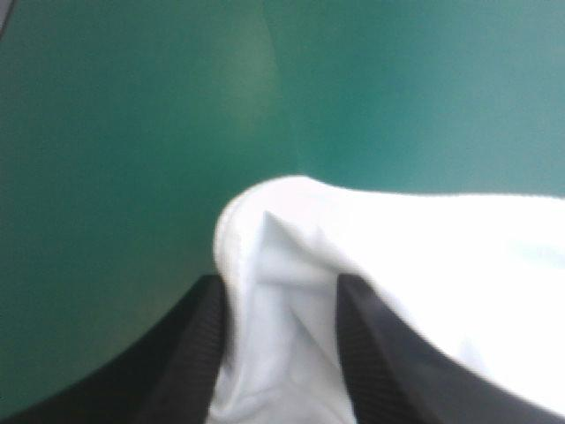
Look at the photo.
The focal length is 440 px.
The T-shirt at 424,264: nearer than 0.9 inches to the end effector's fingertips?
No.
